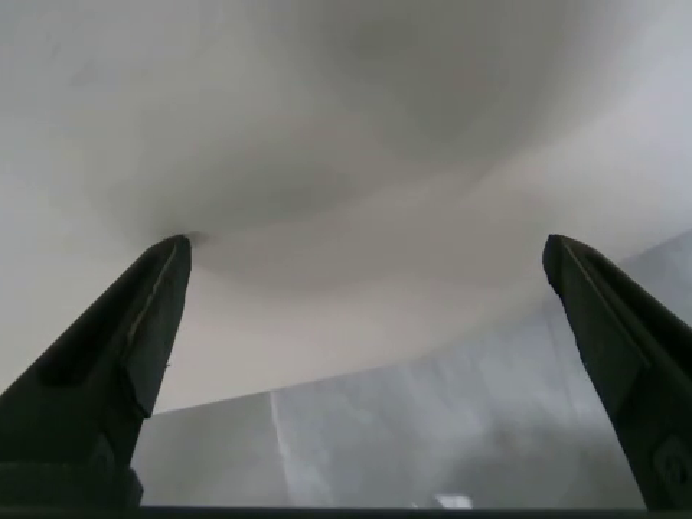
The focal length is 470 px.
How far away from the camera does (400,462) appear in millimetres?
772

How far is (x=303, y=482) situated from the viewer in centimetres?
89.7

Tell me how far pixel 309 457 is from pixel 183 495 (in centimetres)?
25.0

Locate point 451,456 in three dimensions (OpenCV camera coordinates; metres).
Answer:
(0.159, 0.296, 0.712)

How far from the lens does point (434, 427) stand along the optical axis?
2.409 feet

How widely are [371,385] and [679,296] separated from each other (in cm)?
46.8

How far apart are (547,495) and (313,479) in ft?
1.43

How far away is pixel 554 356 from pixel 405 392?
24.5 cm

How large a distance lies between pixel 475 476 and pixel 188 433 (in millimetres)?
448

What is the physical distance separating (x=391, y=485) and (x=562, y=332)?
0.38m

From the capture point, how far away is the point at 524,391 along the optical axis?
0.65m

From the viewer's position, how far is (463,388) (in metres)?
0.70

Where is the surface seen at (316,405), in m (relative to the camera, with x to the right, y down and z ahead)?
(-0.056, 0.277, 0.893)

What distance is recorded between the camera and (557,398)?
2.025 feet

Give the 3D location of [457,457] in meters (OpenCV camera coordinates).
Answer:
(0.166, 0.295, 0.706)

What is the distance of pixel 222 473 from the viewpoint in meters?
0.78

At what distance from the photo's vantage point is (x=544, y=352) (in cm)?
63.1

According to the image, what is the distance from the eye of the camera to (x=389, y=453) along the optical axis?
2.576 feet
